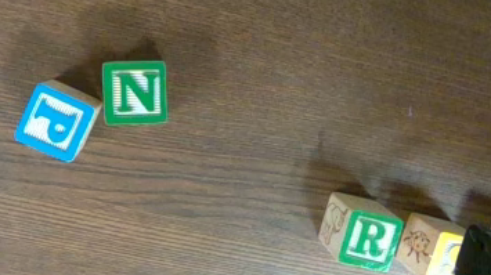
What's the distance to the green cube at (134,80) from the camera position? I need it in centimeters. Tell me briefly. About 21.6 cm.
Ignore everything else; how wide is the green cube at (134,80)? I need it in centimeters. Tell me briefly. About 3.0 cm, judging by the image.
